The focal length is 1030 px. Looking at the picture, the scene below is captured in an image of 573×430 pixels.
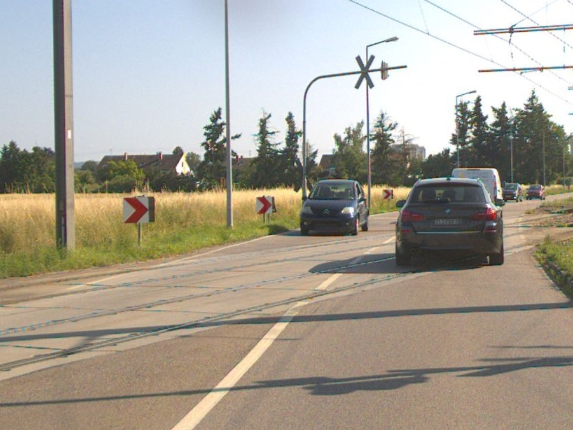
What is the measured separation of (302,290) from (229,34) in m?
17.0

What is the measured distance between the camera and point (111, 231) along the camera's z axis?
23.1m

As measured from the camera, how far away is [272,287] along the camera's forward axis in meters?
14.2

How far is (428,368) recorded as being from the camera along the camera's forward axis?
26.3 feet

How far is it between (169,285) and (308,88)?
25475mm

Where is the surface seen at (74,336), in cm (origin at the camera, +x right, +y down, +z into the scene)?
(-193, 105, 987)

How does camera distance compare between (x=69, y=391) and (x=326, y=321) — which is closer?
(x=69, y=391)

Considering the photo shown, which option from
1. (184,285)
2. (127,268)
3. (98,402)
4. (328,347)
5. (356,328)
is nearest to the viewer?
(98,402)

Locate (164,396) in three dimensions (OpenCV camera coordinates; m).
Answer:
(-0.81, 1.16, 7.15)

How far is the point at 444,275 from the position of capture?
15.1 meters

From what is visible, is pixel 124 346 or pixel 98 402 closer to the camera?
pixel 98 402

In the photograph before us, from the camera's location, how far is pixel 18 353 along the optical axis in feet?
29.3

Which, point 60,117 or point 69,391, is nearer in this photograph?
point 69,391

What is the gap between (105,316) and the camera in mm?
11352

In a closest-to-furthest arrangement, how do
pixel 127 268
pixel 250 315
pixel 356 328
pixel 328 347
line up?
pixel 328 347 → pixel 356 328 → pixel 250 315 → pixel 127 268

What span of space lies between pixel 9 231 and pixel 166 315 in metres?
9.48

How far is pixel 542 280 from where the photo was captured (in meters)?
14.5

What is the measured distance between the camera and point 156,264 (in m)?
19.4

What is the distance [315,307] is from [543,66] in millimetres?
30755

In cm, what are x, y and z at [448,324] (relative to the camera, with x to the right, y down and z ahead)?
(162, 105, 1023)

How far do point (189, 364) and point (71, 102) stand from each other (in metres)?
11.9

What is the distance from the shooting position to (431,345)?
913cm

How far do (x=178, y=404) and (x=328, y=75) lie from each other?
33.0 metres
